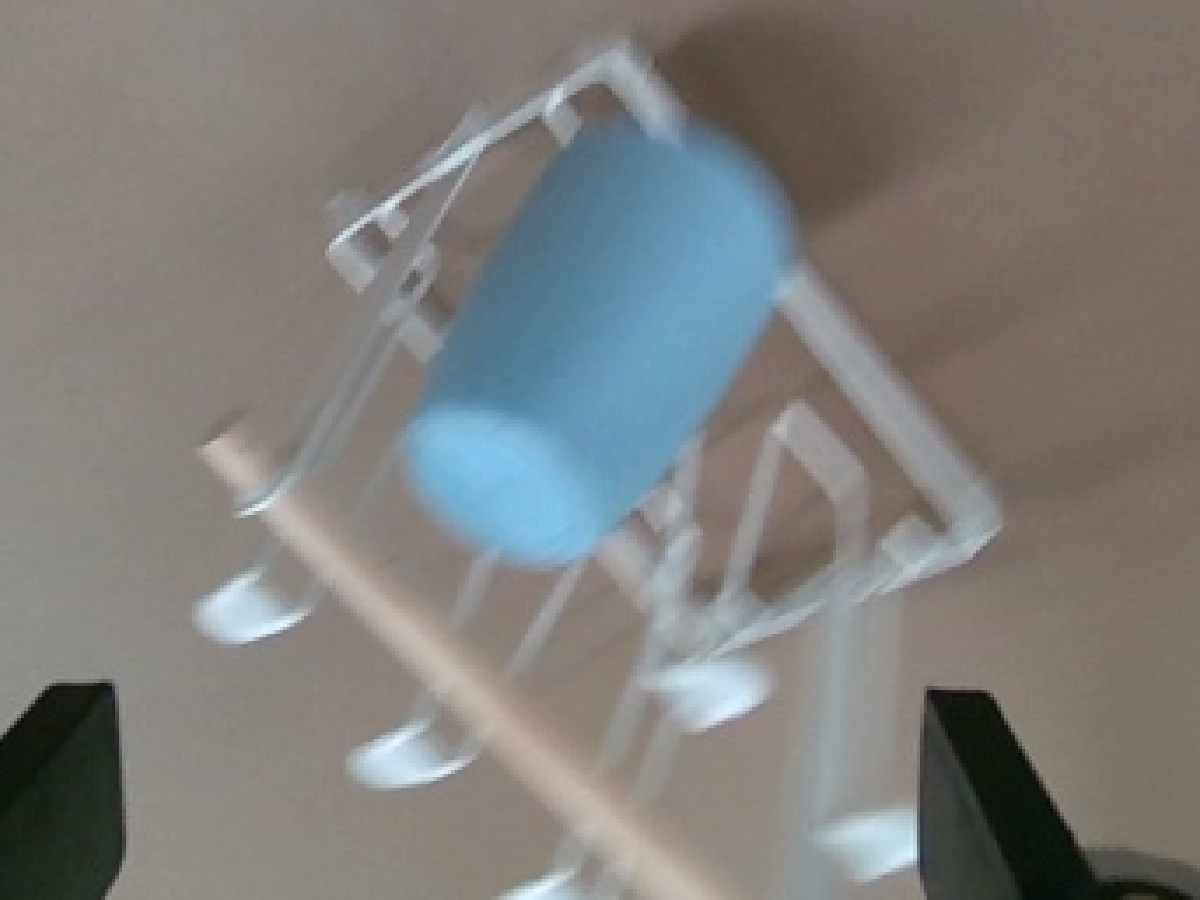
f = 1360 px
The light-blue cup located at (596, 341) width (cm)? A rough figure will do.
around 7 centimeters
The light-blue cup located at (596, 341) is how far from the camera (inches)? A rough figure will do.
around 13 inches
